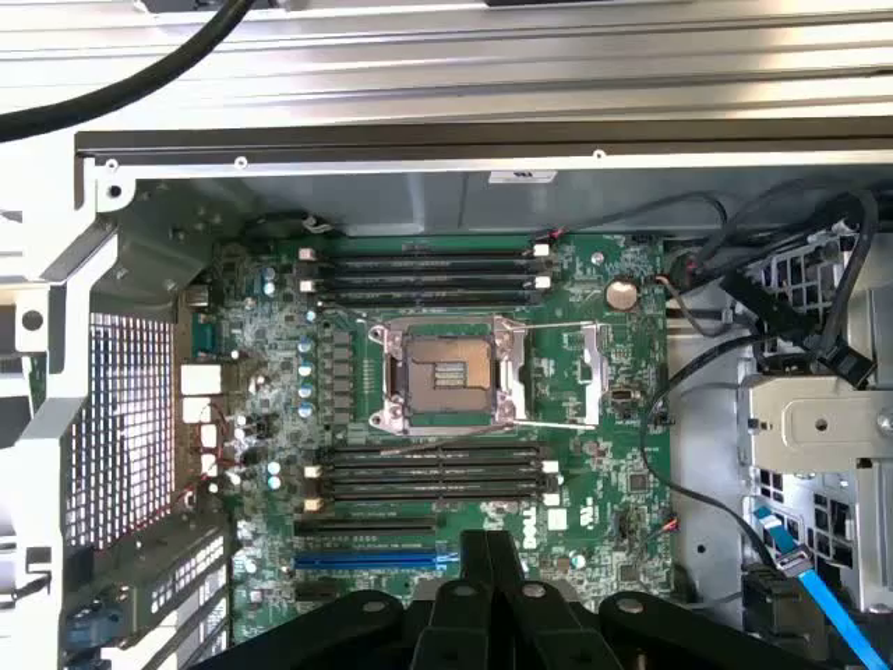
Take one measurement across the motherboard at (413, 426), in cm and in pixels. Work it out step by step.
Real span ≈ 27.3 cm
Edge pixels: (222, 442), (642, 408)
Apparent span = √((642 - 222)² + (442 - 408)²) = 421 px
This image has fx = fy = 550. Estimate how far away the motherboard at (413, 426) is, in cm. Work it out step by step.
Distance = focal length · real span / apparent span = 550 · 27.3 / 421 = 35.7 cm
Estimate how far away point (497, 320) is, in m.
0.357
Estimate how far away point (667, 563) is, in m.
0.354
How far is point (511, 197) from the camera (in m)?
0.285
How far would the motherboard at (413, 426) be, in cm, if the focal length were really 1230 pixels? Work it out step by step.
Distance = focal length · real span / apparent span = 1230 · 27.3 / 421 = 79.8 cm
